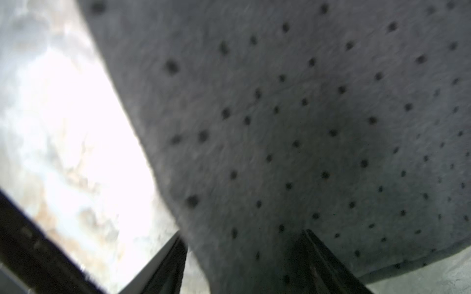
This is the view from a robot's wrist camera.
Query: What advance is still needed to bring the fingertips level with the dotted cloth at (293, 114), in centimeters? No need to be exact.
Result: Roughly 3 centimeters ahead of the tips.
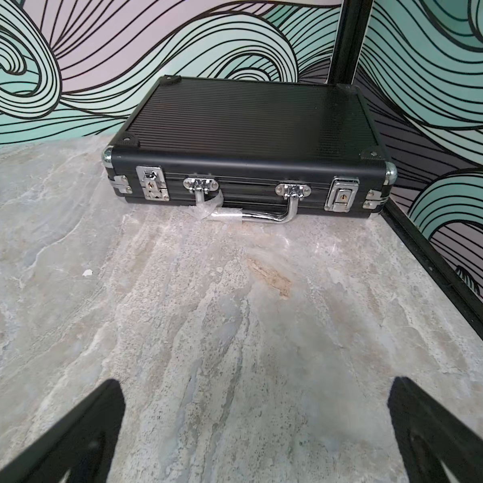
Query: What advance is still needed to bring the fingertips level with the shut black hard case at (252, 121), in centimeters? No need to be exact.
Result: Roughly 29 centimeters ahead of the tips.
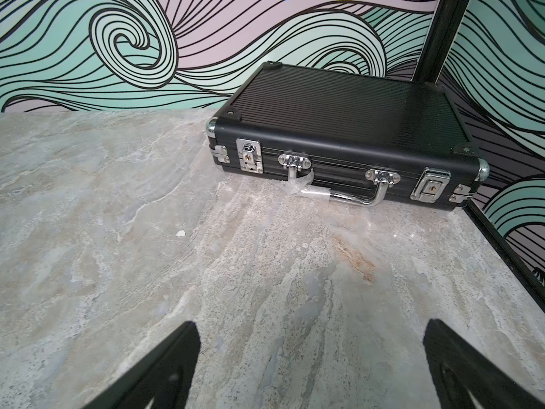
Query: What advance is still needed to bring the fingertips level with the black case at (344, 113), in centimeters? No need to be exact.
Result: Roughly 24 centimeters ahead of the tips.
